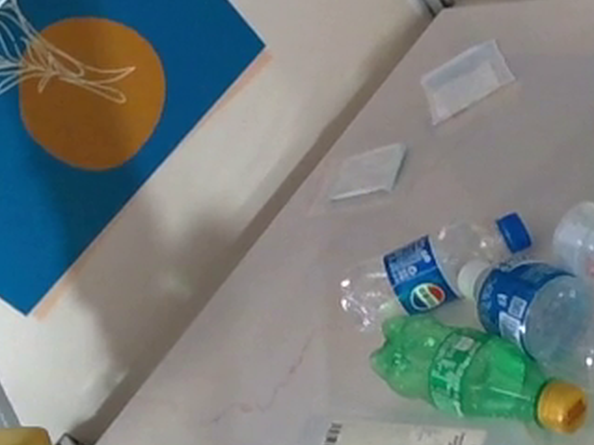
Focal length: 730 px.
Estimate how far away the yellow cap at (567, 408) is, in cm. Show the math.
Actual size ≈ 2.8 cm
Endpoints: (539, 400), (586, 414)
Size in the image = √((586 − 539)² + (414 − 400)²) = 49 px
Distance from the camera = focal length × actual size ÷ size in the image = 730 × 2.8 ÷ 49 = 41.7 cm
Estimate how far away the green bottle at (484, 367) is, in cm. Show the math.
Actual size ≈ 5.2 cm
Endpoints: (468, 415), (494, 338)
Size in the image = √((494 − 468)² + (415 − 338)²) = 81 px
Distance from the camera = focal length × actual size ÷ size in the image = 730 × 5.2 ÷ 81 = 46.9 cm
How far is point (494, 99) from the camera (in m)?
0.759
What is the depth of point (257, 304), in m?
0.770
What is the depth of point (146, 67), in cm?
80.7
